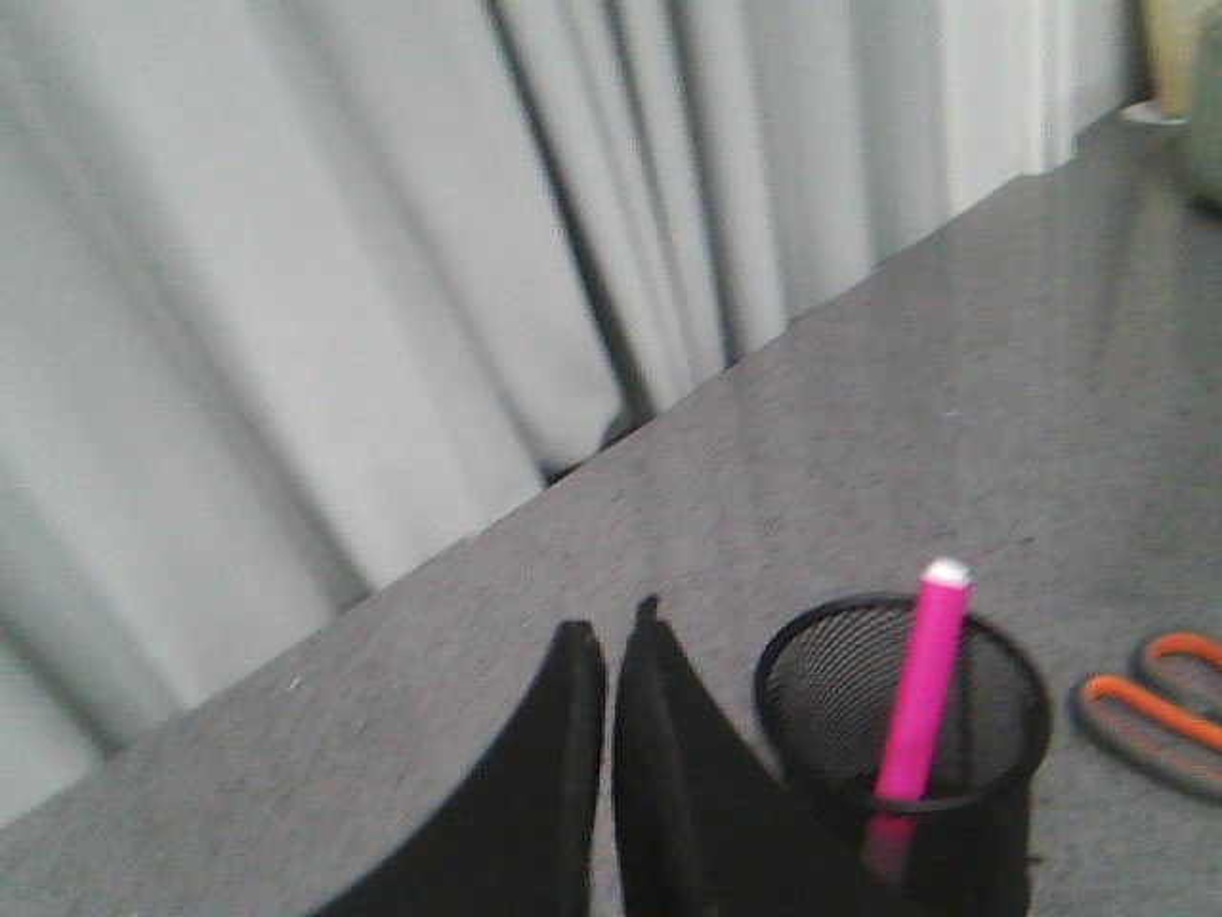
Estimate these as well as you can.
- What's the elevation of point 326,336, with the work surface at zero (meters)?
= 0.16
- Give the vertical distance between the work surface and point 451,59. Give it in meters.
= 0.26
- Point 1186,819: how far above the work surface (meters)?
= 0.00
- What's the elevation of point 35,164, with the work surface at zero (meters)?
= 0.27
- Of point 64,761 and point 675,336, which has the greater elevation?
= point 675,336
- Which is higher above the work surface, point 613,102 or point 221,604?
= point 613,102
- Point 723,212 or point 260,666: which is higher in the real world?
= point 723,212
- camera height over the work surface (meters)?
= 0.34
